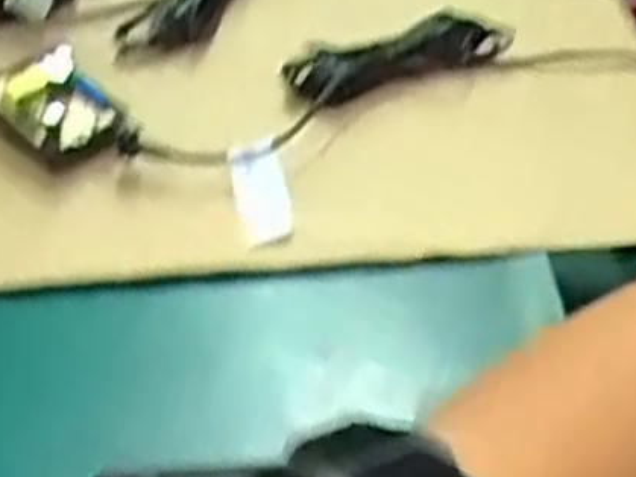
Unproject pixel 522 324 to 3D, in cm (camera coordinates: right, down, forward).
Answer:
(7.7, 3.2, 44.3)

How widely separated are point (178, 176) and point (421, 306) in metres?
0.116

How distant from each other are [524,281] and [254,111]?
0.160 meters

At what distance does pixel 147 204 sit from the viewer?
19.17 inches

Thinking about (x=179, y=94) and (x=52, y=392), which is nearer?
(x=52, y=392)

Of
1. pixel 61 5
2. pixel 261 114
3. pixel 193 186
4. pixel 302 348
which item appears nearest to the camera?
pixel 302 348

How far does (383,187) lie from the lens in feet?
1.972

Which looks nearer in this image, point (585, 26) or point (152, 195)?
point (152, 195)

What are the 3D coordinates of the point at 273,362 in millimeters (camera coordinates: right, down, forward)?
(-15, 44, 424)

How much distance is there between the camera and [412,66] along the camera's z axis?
0.547 metres

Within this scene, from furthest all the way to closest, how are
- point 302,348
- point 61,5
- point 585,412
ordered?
point 61,5 → point 302,348 → point 585,412

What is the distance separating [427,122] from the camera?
569 mm

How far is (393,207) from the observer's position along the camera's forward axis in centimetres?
60.7

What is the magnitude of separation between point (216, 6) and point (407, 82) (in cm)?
10.5

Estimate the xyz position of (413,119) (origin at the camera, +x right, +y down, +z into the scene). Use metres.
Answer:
(0.046, -0.058, 0.568)

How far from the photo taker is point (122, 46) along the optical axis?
0.559 meters

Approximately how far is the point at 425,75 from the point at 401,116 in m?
0.028

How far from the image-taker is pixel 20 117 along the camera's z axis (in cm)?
49.8

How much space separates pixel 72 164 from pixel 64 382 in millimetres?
106

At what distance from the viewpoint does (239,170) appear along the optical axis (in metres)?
0.493

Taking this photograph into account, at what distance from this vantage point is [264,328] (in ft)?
1.411

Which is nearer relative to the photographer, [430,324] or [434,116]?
[430,324]

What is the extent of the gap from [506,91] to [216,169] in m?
0.151
